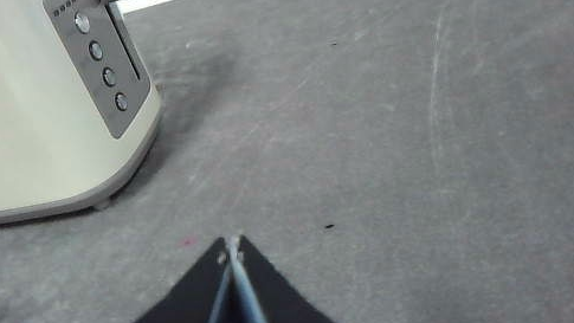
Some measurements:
From the wrist camera view, how far is the toaster from the fingertips? Give it in cm. Answer in a sentence. Answer: The gap is 26.1 centimeters.
